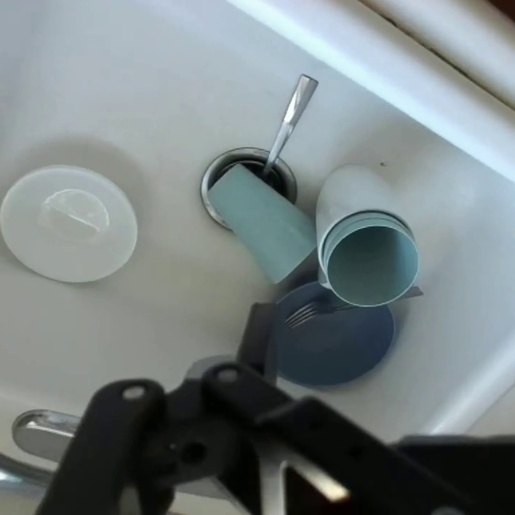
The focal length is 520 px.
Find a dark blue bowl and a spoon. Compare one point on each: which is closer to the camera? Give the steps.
Dark blue bowl: at (337, 346), depth ≈ 72.8 cm
Spoon: at (292, 118), depth ≈ 58.1 cm
Compare the depths: 58.1 < 72.8
Closer to the camera: spoon
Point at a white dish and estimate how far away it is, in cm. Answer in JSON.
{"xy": [68, 222], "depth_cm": 59.4}
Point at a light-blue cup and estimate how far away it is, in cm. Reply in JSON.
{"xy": [262, 222], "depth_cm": 58.3}
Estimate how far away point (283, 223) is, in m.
0.585
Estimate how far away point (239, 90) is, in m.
0.561
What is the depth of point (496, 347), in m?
0.569
